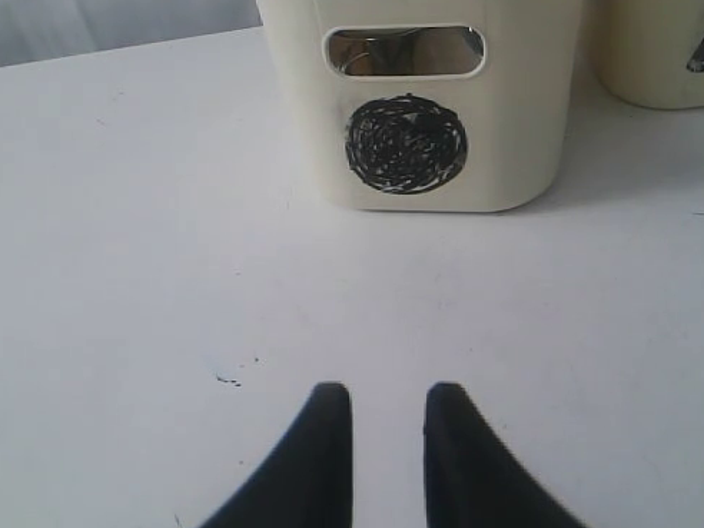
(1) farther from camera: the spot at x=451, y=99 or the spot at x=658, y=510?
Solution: The spot at x=451, y=99
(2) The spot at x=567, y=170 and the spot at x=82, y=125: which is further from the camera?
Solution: The spot at x=82, y=125
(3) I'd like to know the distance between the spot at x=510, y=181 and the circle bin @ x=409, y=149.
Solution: Roughly 64 mm
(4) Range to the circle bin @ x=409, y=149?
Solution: Roughly 397 mm
